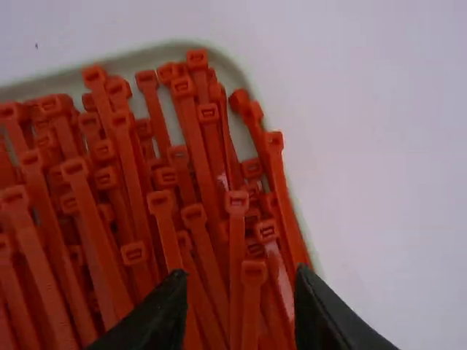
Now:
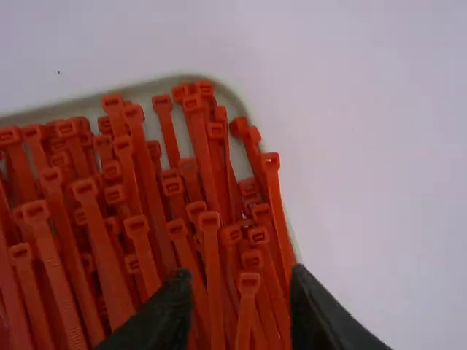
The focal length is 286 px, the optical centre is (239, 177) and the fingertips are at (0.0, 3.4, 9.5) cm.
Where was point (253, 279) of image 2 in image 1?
[257, 269]
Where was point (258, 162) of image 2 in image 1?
[261, 142]
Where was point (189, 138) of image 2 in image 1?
[178, 123]
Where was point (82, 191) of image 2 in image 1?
[72, 172]
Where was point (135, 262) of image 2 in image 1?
[132, 253]
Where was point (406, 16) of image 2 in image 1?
out of view
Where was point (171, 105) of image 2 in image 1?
[157, 83]
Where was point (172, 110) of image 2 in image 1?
[159, 89]
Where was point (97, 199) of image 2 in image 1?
[88, 181]
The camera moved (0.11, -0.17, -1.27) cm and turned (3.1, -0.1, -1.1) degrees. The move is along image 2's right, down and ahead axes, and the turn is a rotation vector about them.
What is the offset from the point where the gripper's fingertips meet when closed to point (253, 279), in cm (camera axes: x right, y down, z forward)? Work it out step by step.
Match in image 1: (257, 269)
Lens distortion: small
With the camera's turn undone = (257, 269) rotated by (-3.1, 0.1, 1.1) degrees = (256, 287)
Shift in y = 287 - 279 = 8 px, too small to triangulate
Depth by eye ≈ 12.0 cm
Right of the camera = (x - centre x) × depth / focal length = (253 - 239) × 12.0 / 286 = 0.6 cm
Down from the camera = (y - centre y) × depth / focal length = (279 - 177) × 12.0 / 286 = 4.3 cm
From the fingertips = (right, down, depth) - fingertips = (0.6, 4.3, 12.0) - (0.0, 3.4, 9.5) = (0.6, 0.9, 2.5) cm
Between the fingers? no
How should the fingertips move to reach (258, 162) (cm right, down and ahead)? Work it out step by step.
Match in image 1: (261, 142)
Lens distortion: small
With the camera's turn undone = (261, 142) rotated by (-3.1, 0.1, 1.1) degrees = (262, 158)
Shift in x = 262 - 258 = 4 px, too small to triangulate
Depth by eye ≈ 13.5 cm
Right of the camera = (x - centre x) × depth / focal length = (258 - 239) × 13.5 / 286 = 0.9 cm
Down from the camera = (y - centre y) × depth / focal length = (162 - 177) × 13.5 / 286 = -0.7 cm
From the fingertips = (right, down, depth) - fingertips = (0.9, -0.7, 13.5) - (0.0, 3.4, 9.5) = (0.9, -4.1, 4.0) cm
Between the fingers? no
